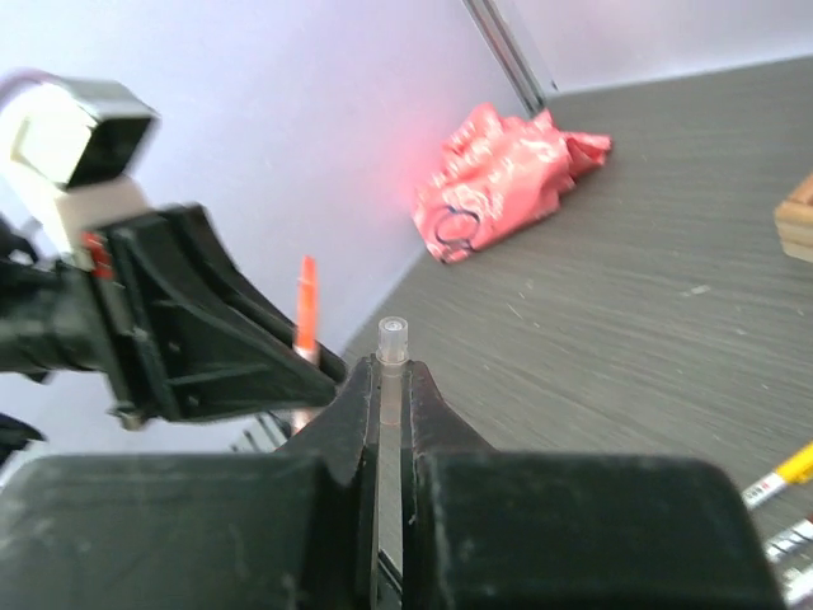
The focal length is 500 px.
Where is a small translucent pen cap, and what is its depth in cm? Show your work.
Pixel: (394, 329)
Opposite edges: (392, 317), (392, 364)
Span in pixels = 364 - 317 = 47 px
Real span ≈ 1.3 cm
Depth = focal length · real span / span in pixels = 500 · 1.3 / 47 = 13.8 cm
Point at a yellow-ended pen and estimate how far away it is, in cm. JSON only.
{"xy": [792, 467], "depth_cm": 32.4}
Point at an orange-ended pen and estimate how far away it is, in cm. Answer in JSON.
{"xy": [306, 346], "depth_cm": 24.4}
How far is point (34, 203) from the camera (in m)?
0.211
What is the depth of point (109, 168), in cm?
23.0
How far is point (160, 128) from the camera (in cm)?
63.1
